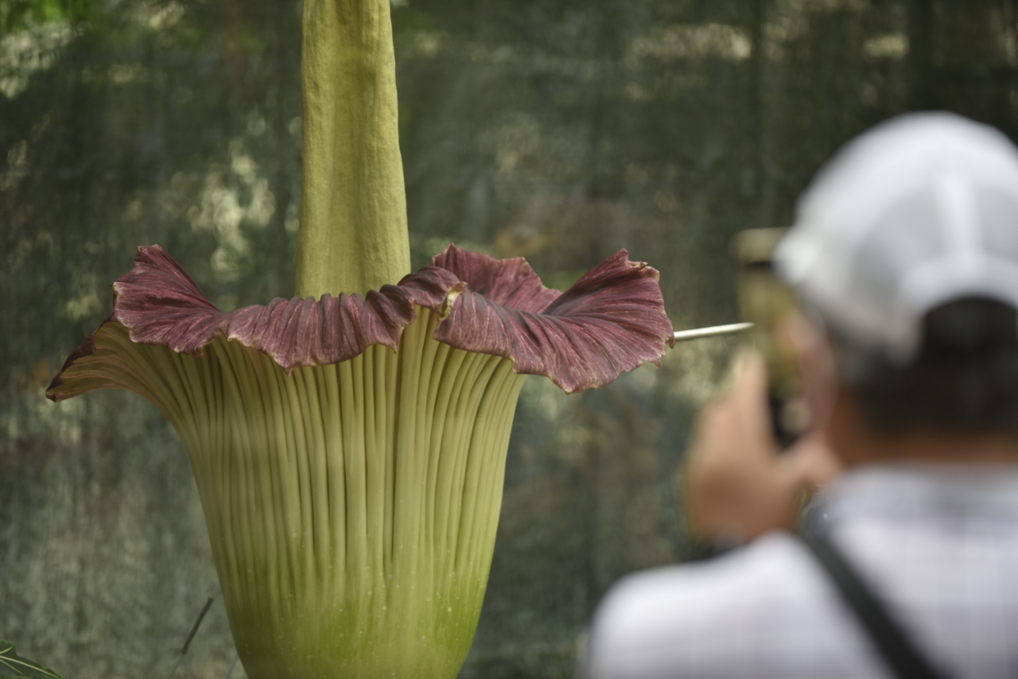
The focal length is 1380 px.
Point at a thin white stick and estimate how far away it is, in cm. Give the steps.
Pixel: (711, 331)
Endpoints: (675, 337), (752, 325)
Size in pixels = √((752 - 675)² + (337 - 325)²) = 78 px
Real size ≈ 9.8 cm
Distance from the camera = focal length · real size / size in pixels = 1380 · 9.8 / 78 = 173.4 cm
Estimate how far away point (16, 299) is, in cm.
216.4
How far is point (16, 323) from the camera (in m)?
2.17
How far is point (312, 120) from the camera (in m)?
1.62
